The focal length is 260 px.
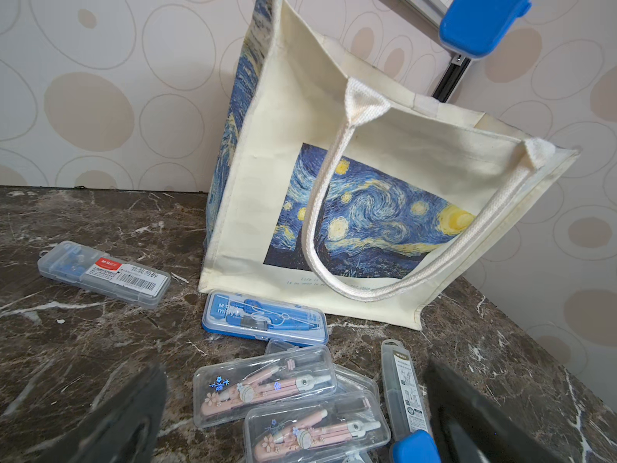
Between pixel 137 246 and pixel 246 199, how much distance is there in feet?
0.63

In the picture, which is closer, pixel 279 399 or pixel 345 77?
pixel 345 77

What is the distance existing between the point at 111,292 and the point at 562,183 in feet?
2.71

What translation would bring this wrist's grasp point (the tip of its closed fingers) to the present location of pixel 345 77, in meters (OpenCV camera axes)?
(0.030, -0.150, 0.086)

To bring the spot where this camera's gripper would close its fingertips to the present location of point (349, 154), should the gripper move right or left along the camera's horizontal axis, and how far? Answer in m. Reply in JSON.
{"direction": "right", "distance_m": 0.046}

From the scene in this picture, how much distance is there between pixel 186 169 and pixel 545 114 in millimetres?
767

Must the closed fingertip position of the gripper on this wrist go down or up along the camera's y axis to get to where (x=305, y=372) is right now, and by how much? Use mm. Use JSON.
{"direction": "down", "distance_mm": 85}

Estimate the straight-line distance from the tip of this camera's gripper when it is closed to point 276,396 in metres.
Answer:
0.18

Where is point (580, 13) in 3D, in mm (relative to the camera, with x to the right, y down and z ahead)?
(540, -407, 547)

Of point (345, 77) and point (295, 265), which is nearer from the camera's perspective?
point (345, 77)

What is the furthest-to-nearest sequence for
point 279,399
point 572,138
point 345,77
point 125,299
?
point 572,138
point 125,299
point 279,399
point 345,77

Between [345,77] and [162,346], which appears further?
[162,346]

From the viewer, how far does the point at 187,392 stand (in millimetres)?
239

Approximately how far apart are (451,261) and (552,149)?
0.13m

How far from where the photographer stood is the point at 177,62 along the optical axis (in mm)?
384

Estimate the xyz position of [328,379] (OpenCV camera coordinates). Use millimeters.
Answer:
(20, 143, 270)

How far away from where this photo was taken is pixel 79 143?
37.2 cm

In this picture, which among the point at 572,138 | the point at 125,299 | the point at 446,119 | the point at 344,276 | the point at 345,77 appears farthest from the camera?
the point at 572,138

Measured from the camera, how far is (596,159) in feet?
1.77

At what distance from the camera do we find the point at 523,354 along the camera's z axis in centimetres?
50.6

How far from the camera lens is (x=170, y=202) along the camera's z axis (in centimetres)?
43.2

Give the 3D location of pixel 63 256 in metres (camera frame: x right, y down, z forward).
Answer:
(-0.270, 0.026, 0.269)

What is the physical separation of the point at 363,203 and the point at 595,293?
58.5cm

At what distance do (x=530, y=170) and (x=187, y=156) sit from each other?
1.607ft

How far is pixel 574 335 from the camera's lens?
0.58 metres

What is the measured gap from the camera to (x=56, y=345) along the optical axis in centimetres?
22.2

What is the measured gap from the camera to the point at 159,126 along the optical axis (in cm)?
42.0
